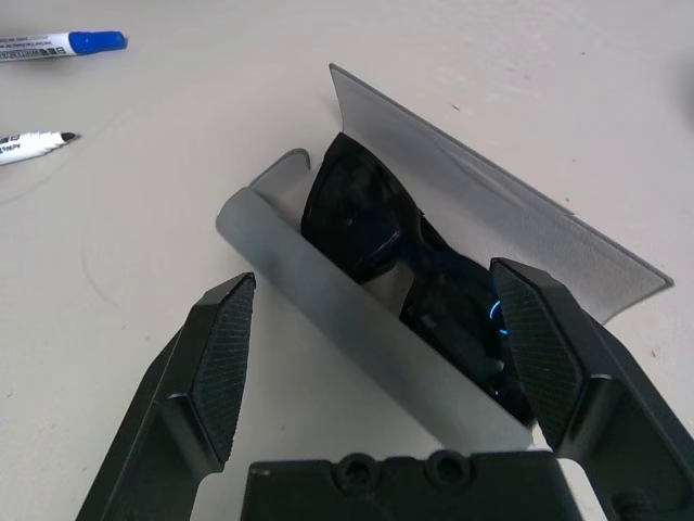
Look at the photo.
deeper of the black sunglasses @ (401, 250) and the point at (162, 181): The point at (162, 181).
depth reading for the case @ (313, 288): 16.6 cm.
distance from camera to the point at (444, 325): 15.2 cm.
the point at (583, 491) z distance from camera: 15.6 cm.
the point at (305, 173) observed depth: 21.9 cm.
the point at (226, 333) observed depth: 10.4 cm.
